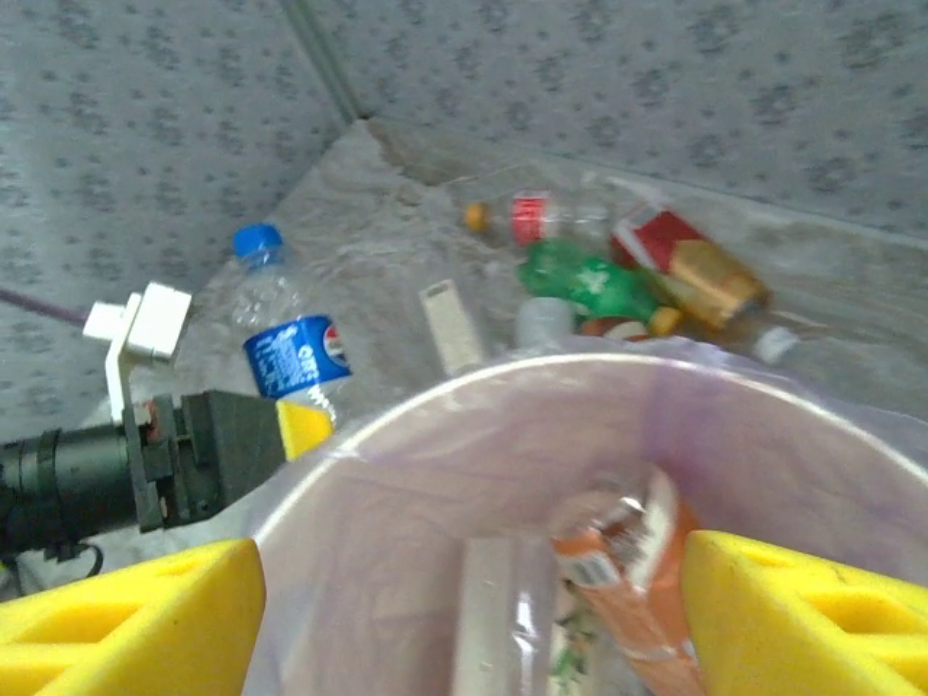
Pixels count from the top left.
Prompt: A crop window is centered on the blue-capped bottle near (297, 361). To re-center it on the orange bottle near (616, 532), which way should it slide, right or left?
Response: Right.

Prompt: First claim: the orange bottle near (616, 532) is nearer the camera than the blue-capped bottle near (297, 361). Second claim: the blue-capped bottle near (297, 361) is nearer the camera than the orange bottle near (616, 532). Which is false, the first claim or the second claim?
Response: The second claim.

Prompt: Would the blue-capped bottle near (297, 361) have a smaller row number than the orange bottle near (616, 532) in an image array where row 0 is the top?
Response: Yes.

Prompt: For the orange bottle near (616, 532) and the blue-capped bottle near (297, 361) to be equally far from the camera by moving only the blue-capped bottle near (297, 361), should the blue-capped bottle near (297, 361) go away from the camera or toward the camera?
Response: Toward the camera.

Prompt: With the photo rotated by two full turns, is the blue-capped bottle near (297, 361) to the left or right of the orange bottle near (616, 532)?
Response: Left.

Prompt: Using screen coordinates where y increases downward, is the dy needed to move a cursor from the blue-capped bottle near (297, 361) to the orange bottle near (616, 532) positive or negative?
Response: Positive.

